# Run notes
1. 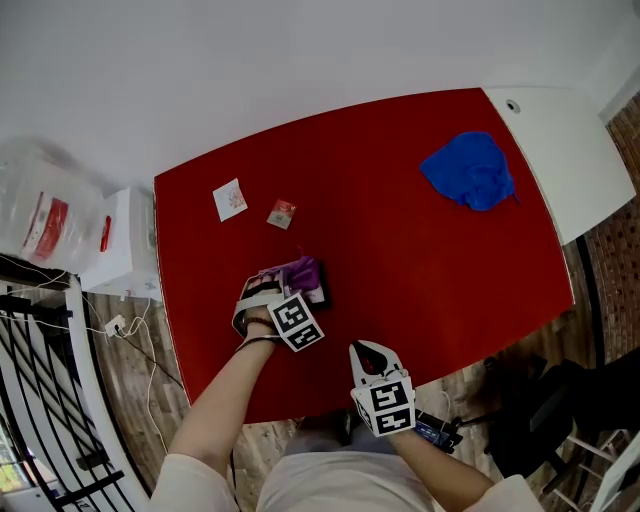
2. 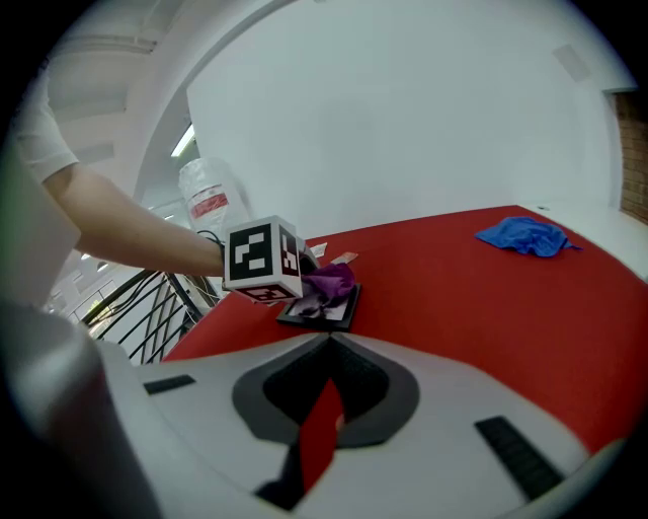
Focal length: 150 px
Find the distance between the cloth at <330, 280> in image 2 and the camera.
I'd say 0.271 meters.
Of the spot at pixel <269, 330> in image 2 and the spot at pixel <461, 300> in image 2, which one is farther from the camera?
My answer is the spot at pixel <269, 330> in image 2.
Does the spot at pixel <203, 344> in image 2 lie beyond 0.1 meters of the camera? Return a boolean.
True
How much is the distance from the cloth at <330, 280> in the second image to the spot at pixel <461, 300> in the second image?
About 0.232 meters.
